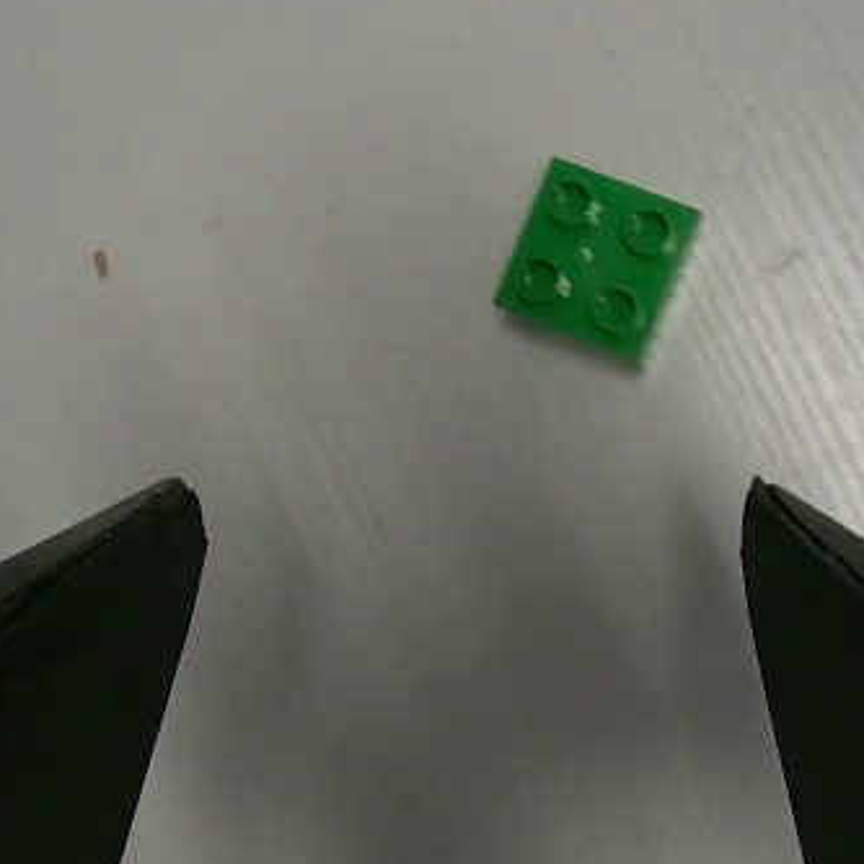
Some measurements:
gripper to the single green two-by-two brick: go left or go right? Right.
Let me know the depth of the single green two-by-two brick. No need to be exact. 0.20 m.
